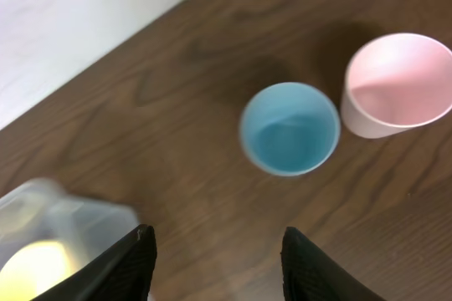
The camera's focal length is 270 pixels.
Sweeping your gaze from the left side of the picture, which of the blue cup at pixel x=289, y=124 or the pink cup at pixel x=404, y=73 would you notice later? the pink cup
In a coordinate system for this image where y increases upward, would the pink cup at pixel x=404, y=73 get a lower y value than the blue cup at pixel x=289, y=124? no
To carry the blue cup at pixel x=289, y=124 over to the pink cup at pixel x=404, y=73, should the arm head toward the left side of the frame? no
